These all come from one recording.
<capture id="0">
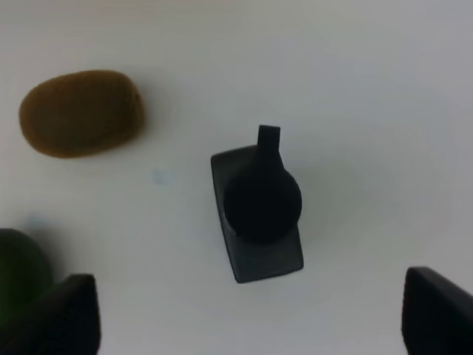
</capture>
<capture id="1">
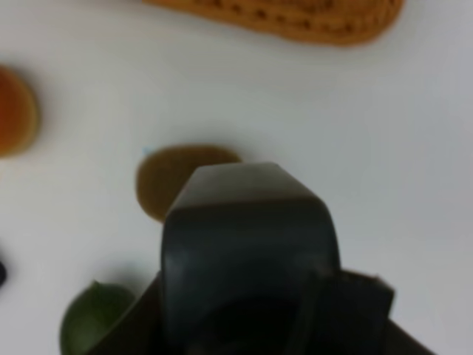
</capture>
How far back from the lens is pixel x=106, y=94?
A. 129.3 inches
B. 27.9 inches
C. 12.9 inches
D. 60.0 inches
C.
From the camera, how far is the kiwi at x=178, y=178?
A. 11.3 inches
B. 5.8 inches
A.
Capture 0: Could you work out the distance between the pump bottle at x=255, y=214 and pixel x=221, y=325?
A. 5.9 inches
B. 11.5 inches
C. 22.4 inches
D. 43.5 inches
A.
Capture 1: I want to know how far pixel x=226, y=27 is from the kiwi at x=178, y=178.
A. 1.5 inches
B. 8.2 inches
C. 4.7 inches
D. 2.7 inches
C.
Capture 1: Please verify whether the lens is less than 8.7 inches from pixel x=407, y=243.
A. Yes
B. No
B.
